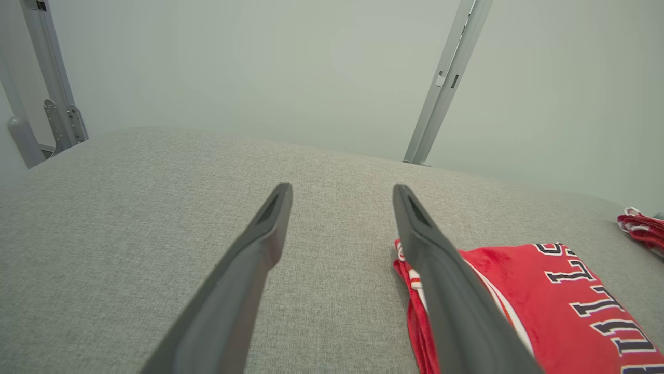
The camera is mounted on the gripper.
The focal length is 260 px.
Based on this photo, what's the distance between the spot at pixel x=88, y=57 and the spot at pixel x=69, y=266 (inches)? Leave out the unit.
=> 28.3
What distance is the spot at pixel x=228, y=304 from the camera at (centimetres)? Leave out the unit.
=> 5.9
